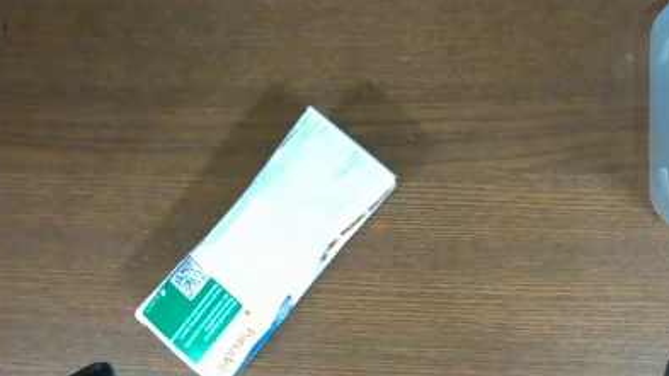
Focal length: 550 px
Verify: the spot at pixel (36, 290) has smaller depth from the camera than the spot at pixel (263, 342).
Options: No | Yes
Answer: No
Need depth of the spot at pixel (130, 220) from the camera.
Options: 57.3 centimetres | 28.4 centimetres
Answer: 28.4 centimetres
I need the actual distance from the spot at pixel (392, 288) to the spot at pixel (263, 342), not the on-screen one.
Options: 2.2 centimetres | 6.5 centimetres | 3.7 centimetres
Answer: 6.5 centimetres
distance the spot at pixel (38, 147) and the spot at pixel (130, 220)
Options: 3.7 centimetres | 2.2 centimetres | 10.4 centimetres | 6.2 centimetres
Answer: 6.2 centimetres
